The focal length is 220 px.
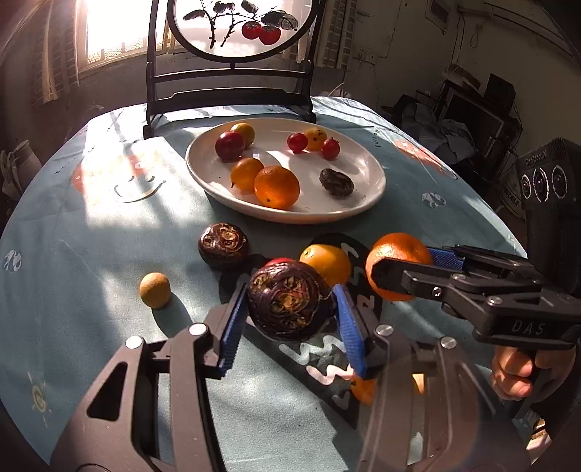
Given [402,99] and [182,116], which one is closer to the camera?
[182,116]

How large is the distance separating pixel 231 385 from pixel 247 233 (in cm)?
13.5

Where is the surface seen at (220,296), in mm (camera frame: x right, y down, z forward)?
(-55, 52, 165)

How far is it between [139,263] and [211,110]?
43.1 centimetres

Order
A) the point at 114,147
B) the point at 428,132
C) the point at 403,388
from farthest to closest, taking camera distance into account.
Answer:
the point at 428,132, the point at 114,147, the point at 403,388

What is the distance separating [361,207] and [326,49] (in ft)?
3.094

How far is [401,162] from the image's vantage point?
0.364 meters

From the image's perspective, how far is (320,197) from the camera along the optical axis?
10.08 inches

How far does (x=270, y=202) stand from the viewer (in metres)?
0.211

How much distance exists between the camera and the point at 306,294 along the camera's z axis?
10.4 centimetres

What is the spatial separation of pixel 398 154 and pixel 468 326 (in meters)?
0.340

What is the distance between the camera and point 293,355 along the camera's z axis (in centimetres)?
14.1

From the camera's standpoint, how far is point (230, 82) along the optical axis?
851 millimetres

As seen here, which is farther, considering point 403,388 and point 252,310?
point 252,310

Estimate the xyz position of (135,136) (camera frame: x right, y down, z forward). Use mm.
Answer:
(-295, -179, 322)

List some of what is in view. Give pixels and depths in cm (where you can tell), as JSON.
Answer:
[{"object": "yellow-orange fruit", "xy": [326, 262], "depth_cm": 16.2}, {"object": "small tan fruit", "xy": [155, 289], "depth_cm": 13.6}, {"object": "orange", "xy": [401, 245], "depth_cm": 12.6}, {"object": "round panel", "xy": [233, 37]}, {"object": "white oval plate", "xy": [363, 203]}]

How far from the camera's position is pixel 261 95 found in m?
0.430

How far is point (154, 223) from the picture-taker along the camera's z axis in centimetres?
19.8
